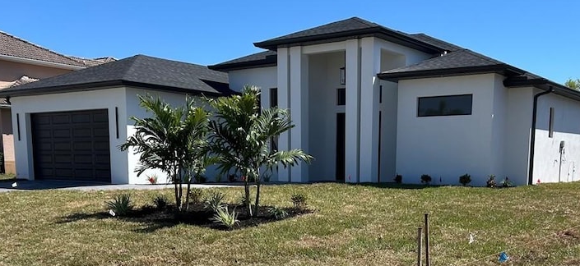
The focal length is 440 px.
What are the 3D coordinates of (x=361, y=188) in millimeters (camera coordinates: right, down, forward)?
(2043, 1574, 12289)

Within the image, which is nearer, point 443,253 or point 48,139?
point 443,253

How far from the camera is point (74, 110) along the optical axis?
15.5m

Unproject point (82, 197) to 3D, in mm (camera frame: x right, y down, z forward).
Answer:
(-4937, 1548, 11061)

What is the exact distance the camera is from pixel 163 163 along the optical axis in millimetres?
8574

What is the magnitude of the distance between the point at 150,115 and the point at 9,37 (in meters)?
15.5

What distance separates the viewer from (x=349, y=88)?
14.5m

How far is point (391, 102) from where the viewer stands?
593 inches

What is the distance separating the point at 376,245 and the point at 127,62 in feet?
42.9

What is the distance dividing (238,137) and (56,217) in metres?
3.75

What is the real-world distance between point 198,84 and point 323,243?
1154 cm

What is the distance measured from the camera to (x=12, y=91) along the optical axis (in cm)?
1645

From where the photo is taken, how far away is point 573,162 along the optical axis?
624 inches

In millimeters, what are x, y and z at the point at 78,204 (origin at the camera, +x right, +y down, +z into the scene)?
(-4597, 1558, 10109)

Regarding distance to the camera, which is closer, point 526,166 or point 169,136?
point 169,136

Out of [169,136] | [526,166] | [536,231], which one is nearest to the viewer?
[536,231]

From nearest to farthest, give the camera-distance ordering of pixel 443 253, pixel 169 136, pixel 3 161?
pixel 443 253 → pixel 169 136 → pixel 3 161

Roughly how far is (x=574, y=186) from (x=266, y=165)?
10.5m

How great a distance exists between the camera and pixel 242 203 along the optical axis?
9201 millimetres

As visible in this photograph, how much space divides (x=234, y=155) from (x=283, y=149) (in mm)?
7811

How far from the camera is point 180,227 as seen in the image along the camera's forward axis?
7.48 m

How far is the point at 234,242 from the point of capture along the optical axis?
6.48 meters

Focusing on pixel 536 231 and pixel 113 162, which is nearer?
pixel 536 231
